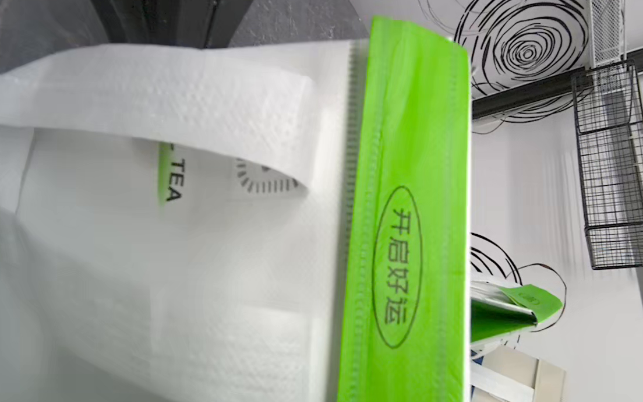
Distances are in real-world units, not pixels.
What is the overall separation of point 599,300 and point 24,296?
0.742 meters

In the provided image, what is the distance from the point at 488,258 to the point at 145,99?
2.468 ft

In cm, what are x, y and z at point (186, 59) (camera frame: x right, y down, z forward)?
(-3.2, -3.2, 10.6)

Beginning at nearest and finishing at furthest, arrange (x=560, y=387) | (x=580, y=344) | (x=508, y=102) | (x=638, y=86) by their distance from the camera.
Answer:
1. (x=560, y=387)
2. (x=580, y=344)
3. (x=638, y=86)
4. (x=508, y=102)

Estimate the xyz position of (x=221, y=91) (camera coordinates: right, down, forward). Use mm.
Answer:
(-23, -24, 103)

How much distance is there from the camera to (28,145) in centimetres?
13.5

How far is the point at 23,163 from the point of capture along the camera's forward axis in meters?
0.133

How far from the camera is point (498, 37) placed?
29.48 inches

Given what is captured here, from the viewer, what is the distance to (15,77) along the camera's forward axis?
12.4 cm

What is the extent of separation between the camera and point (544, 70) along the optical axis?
78.5 centimetres

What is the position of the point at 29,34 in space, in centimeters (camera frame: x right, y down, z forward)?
(-18.2, -9.7, 29.3)

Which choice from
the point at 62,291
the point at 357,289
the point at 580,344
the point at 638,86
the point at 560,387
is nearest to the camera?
the point at 357,289

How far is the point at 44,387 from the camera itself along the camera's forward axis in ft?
0.391

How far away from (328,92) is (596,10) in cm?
71.5

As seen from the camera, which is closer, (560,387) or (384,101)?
(384,101)

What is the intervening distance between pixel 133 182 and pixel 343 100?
0.064 metres

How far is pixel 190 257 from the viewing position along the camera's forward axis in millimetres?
110

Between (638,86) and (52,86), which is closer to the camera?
(52,86)

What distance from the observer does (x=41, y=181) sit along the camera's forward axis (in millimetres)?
130

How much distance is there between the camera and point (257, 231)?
0.108 meters

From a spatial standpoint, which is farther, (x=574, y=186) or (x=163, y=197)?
(x=574, y=186)

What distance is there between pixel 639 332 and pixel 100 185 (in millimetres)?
730

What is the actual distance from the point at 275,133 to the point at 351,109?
2.2 centimetres
